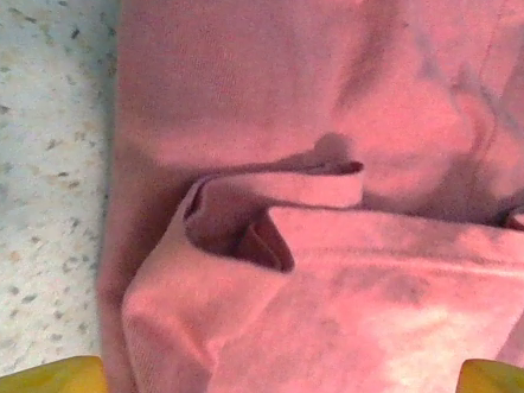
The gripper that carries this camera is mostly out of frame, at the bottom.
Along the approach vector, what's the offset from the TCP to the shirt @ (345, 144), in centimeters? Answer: approx. 9.3 cm
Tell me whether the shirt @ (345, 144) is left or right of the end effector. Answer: right
